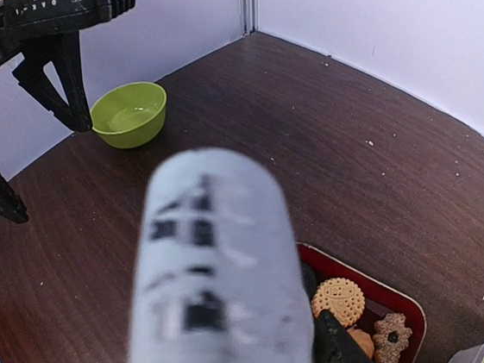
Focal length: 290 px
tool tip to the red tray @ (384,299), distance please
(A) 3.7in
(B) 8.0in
(B) 8.0in
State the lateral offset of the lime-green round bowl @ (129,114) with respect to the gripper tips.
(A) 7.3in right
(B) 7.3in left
(B) 7.3in left
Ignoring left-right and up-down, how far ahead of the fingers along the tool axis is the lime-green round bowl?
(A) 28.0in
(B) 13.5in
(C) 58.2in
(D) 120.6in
(B) 13.5in
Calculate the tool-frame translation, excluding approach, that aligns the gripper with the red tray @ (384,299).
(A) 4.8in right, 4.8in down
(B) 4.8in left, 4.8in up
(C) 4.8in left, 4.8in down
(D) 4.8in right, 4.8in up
(A) 4.8in right, 4.8in down
